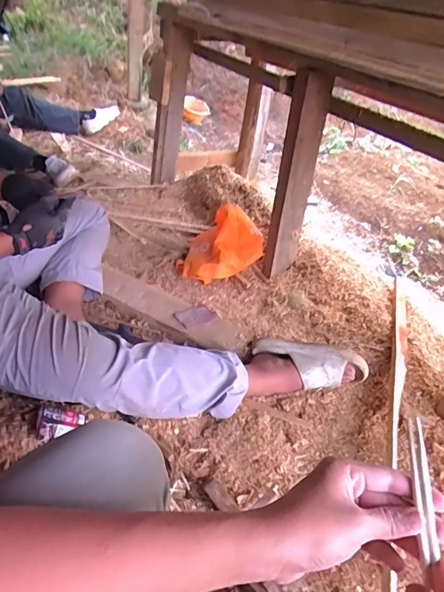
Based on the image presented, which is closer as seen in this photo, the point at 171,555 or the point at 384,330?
the point at 171,555

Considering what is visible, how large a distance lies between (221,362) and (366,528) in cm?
66.3

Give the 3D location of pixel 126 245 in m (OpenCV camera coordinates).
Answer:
(-0.363, -0.192, 1.598)

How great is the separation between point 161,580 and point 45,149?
2.35 metres

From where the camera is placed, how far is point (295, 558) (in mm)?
302

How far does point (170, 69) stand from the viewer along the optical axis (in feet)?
5.17

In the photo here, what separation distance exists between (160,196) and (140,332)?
865mm

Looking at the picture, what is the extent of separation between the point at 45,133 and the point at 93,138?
0.913 feet

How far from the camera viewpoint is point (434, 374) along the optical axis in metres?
1.09

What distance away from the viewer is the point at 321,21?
122.1cm

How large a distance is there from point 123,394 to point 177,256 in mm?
752

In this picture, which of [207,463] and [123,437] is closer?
[123,437]

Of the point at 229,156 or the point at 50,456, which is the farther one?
the point at 229,156

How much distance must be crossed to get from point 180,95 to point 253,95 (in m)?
0.32

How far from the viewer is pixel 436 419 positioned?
0.98m

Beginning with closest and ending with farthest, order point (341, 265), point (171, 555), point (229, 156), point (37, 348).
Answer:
point (171, 555) < point (37, 348) < point (341, 265) < point (229, 156)

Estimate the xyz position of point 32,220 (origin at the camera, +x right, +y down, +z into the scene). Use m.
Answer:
(-0.394, -0.157, 0.877)

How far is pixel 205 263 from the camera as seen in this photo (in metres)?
1.41

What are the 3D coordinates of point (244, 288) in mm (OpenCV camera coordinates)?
(75, -26, 1427)

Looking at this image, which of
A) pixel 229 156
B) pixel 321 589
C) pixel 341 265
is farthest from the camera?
pixel 229 156

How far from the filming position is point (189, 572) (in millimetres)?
303

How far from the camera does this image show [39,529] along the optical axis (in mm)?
299

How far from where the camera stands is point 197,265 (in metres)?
1.40
